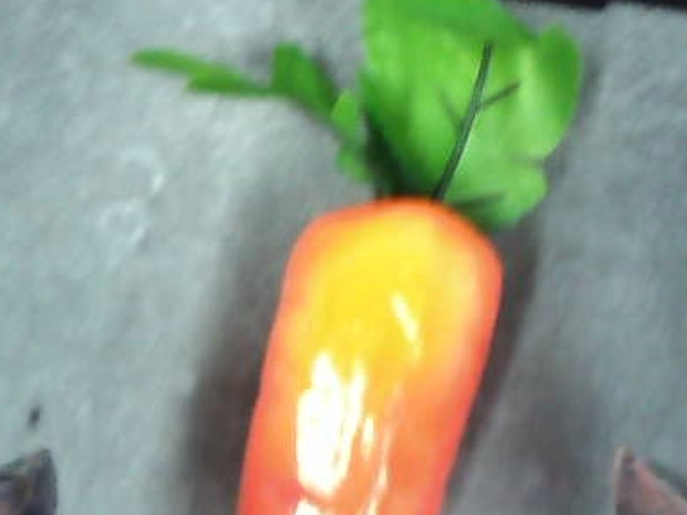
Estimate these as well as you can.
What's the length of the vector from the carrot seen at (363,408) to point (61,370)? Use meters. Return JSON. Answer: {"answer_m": 0.078}
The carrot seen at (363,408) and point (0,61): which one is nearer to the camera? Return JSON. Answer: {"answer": "carrot seen at (363,408)"}
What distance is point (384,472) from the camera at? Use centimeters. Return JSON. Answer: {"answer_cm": 12.7}
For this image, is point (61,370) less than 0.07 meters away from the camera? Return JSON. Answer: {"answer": false}
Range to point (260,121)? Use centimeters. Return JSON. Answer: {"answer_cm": 18.4}
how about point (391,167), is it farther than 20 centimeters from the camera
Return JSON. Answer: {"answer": false}
